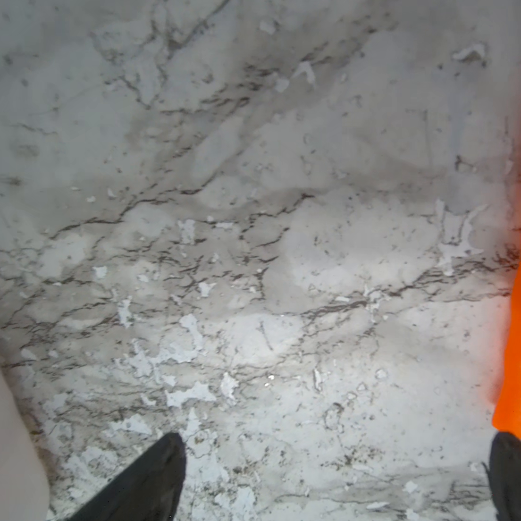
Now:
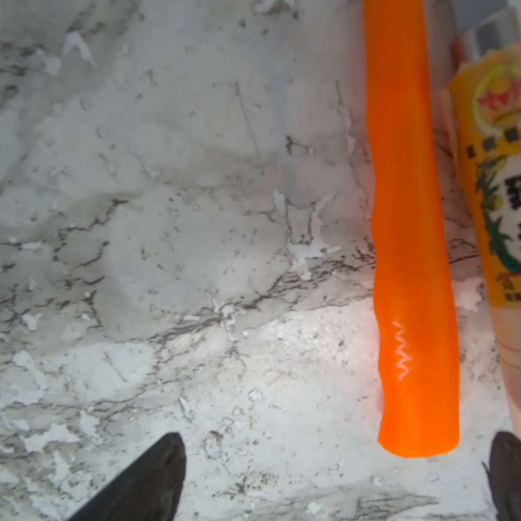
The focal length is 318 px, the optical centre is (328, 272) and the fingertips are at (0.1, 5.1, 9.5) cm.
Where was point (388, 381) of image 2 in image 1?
[510, 370]
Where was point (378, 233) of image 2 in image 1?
out of view
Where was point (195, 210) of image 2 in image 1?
[368, 209]
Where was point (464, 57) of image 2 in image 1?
out of view
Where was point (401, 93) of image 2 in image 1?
out of view
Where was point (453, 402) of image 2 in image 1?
out of view
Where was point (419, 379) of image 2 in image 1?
out of view
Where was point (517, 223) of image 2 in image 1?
out of view
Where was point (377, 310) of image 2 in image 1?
[512, 306]
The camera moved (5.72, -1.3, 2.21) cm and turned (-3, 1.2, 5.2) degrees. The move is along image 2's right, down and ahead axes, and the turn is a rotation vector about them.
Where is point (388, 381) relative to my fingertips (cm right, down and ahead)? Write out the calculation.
In image 1: (510, 370)
Lens distortion: small
Corrected for the turn = (510, 370) rotated by (3, -1.2, -5.2) degrees = (506, 335)
Disparity in x = 506 − 388 = 118 px
Pixels from centre = 506 − 328 = 178 px
Depth = (focal length × move right − pixels from centre × move ahead) / disparity = (318 × 5.72 − 178 × 2.21) / 118 = (1818.96 − 393.38) / 118 = 1425.58 / 118 = 12.1 cm
Right of the camera ≈ 2.3 cm
Down from the camera ≈ 3.9 cm
Offset = (right, down, depth) − fingertips = (2.3, 3.9, 12.1) − (0.1, 5.1, 9.5) = (2.2, -1.2, 2.6) cm
If I closed now, would that point be between the fingertips? no
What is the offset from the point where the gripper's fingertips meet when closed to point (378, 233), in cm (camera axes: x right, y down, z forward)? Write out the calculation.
In image 1: out of view, so can't triangulate
Estimated depth ≈ 10.4 cm
Right of the camera = (x − centre x) × depth / focal length = (378 − 328) × 10.4 / 318 = 1.6 cm
Down from the camera = (y − centre y) × depth / focal length = (233 − 272) × 10.4 / 318 = -1.3 cm
Offset = (right, down, depth) − fingertips = (1.6, -1.3, 10.4) − (0.1, 5.1, 9.5) = (1.5, -6.4, 0.9) cm
If I closed now, would that point be between the fingertips? no
